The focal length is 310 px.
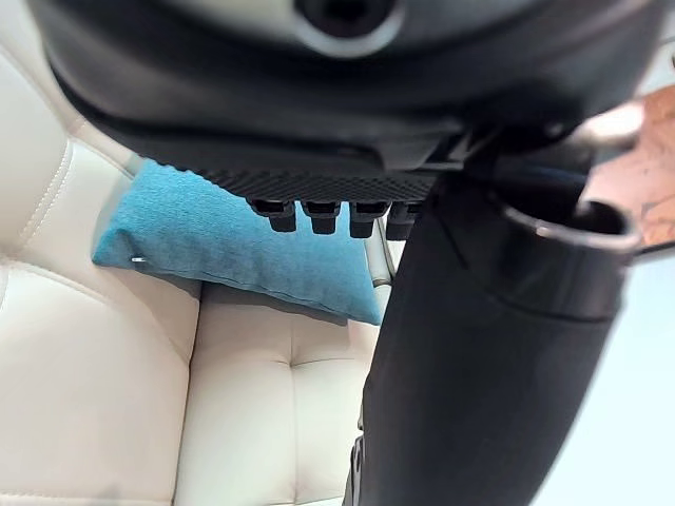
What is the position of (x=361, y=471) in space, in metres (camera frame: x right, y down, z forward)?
(0.003, 0.055, 0.086)

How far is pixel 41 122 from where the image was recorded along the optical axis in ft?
1.086

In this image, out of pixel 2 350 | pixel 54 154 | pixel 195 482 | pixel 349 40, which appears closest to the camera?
pixel 349 40

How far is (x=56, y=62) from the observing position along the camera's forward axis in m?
0.044

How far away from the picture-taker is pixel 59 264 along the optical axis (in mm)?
319

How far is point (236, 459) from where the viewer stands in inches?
17.37

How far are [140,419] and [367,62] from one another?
474 mm

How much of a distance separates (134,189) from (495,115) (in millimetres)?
443

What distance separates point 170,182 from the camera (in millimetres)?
391

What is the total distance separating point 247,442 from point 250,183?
0.480 m

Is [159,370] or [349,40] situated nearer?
[349,40]

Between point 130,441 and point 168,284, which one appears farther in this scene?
point 168,284

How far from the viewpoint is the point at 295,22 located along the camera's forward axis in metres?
0.035

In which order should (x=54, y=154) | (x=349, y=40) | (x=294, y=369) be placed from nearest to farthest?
(x=349, y=40) → (x=54, y=154) → (x=294, y=369)

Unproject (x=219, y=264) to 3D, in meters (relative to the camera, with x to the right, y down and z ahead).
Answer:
(-0.173, -0.008, 0.416)

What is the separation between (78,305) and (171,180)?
0.173 meters

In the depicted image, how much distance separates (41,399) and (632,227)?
41.0 cm

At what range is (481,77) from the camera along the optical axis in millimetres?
39

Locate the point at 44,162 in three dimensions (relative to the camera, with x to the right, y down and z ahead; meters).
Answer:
(-0.322, -0.113, 0.326)

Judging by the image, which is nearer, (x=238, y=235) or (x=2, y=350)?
(x=2, y=350)

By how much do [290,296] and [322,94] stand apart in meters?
0.465

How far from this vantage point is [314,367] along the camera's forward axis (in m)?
0.535

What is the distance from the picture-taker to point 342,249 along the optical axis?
51.7cm
